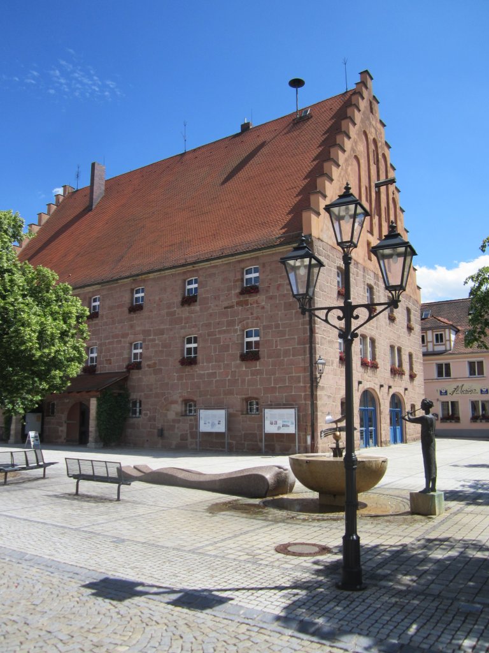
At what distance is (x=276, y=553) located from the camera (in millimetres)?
6969

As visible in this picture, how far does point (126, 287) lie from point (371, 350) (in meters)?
12.6

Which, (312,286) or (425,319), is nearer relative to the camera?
(312,286)

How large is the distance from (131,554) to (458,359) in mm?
39254

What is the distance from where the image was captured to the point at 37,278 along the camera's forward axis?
17.0 metres

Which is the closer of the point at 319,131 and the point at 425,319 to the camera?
the point at 319,131

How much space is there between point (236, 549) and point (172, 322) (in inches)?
754

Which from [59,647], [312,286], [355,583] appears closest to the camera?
[59,647]

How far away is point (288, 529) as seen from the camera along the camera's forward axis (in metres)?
8.34

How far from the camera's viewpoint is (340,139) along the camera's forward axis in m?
25.0

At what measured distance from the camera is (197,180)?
103 feet

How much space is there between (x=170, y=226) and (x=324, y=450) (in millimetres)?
14281

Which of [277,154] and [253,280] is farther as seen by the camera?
[277,154]

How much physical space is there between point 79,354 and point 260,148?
17102 mm

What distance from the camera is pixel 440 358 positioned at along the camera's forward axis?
4281 centimetres

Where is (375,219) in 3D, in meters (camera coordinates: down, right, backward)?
(-5.58, 6.84, -28.97)

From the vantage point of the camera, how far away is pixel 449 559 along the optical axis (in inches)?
259

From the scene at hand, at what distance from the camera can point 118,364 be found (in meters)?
27.7

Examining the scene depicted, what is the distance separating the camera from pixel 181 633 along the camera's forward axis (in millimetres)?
4559

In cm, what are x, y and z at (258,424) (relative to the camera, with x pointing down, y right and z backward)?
(392, 57, -2223)

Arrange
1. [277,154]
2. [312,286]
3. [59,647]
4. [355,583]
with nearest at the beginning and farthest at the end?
[59,647] → [355,583] → [312,286] → [277,154]

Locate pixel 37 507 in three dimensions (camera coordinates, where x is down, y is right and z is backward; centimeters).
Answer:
(340, -389, -1043)

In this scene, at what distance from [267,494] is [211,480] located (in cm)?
143
